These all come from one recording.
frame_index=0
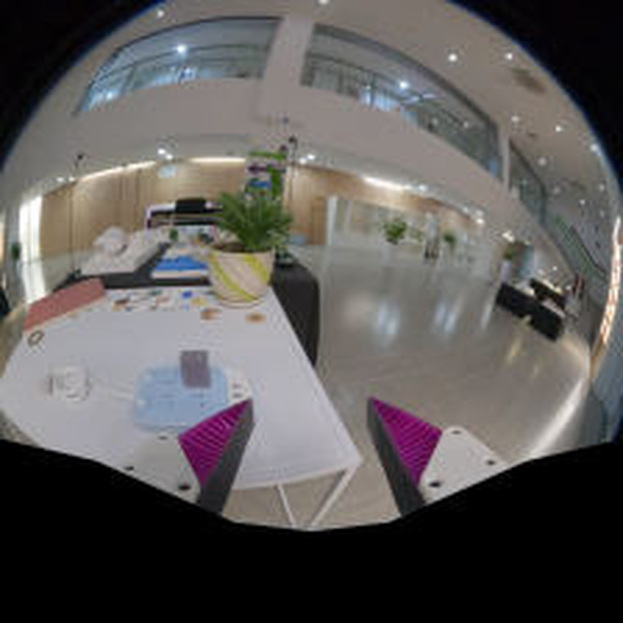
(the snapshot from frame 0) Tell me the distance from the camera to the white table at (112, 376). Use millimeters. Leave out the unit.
295

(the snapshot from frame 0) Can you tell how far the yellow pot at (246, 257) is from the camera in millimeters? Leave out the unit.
529

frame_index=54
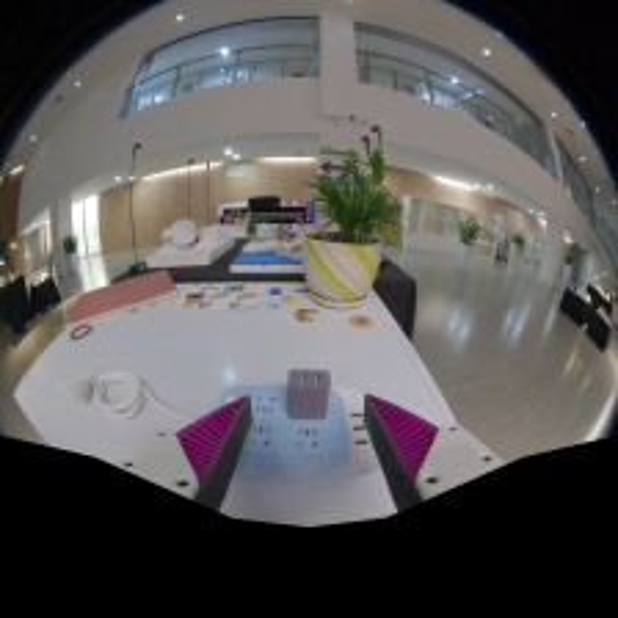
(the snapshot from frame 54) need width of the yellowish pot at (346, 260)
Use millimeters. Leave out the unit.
153

